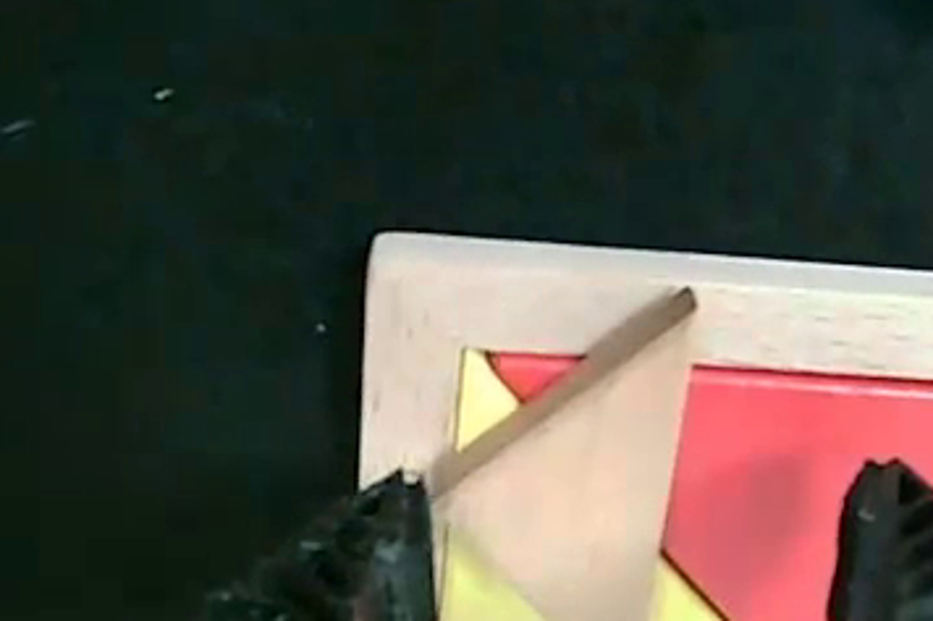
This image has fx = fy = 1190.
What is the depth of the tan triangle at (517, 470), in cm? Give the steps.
Actual span ≈ 2.7 cm
Edge pixels: (435, 458), (666, 494)
Span in pixels = √((666 - 435)² + (494 - 458)²) = 234 px
Depth = focal length × actual span / span in pixels = 1190 × 2.7 / 234 = 13.7 cm
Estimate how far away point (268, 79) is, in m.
0.121
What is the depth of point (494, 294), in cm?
12.6
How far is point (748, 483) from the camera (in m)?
0.137
